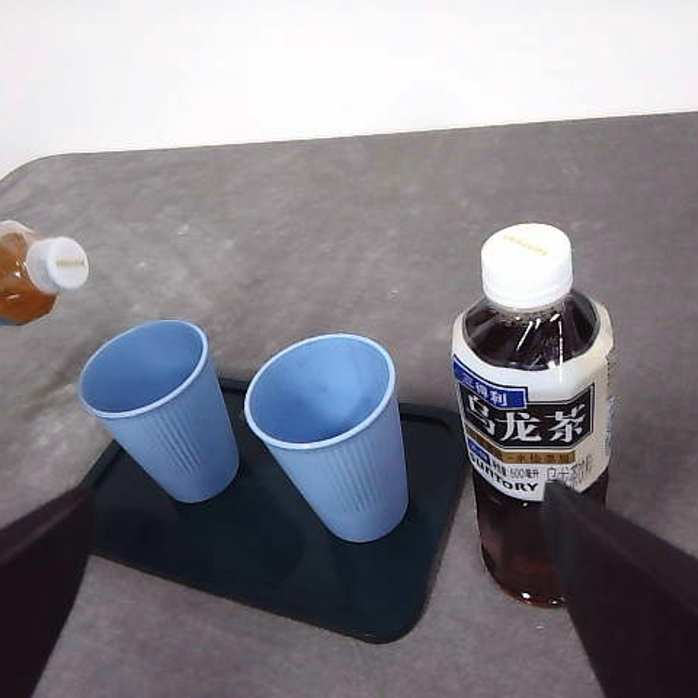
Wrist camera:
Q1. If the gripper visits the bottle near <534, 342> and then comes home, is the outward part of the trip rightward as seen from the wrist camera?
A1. Yes

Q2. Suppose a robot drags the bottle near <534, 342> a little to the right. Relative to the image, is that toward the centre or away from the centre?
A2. Away from the centre

